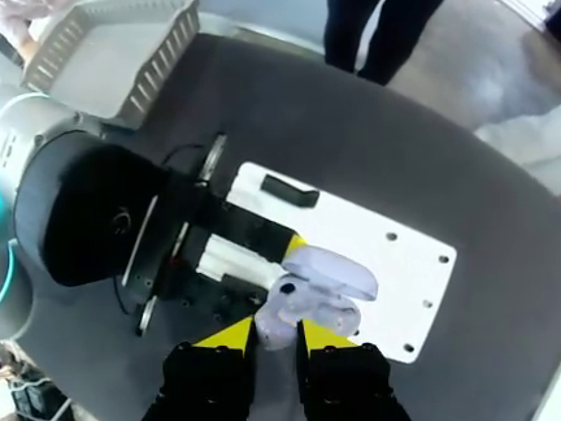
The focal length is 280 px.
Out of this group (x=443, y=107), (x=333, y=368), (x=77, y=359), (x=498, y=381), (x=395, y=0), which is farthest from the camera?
(x=443, y=107)

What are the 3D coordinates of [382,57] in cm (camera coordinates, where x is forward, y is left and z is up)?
(80.1, -34.6, 53.4)

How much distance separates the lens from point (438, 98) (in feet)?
3.533

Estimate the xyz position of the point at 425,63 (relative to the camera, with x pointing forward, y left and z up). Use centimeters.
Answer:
(110.0, -71.6, 75.4)

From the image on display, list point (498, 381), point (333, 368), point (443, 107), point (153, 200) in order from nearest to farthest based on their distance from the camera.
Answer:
point (333, 368) → point (153, 200) → point (498, 381) → point (443, 107)

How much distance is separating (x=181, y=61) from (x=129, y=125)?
129mm

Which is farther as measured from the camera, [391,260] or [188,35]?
[188,35]

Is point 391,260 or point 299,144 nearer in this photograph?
point 391,260

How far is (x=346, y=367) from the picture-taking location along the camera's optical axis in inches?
3.02

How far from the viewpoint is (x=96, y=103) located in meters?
0.364

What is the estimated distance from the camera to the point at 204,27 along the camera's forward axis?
121.5 cm

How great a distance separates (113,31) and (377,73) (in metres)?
0.874

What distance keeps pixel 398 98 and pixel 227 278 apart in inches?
12.72

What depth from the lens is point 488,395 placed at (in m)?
0.257

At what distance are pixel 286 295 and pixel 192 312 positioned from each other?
0.230 metres

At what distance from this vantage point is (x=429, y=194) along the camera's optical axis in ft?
1.030

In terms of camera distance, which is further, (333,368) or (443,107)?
(443,107)

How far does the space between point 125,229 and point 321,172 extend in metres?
0.246

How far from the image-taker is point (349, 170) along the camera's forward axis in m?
0.324

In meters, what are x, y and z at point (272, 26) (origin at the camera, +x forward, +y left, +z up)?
(1.166, 0.050, 0.931)

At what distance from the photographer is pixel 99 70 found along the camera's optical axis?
373 millimetres

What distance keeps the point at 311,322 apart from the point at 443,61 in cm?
154.5

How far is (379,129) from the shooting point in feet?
1.084
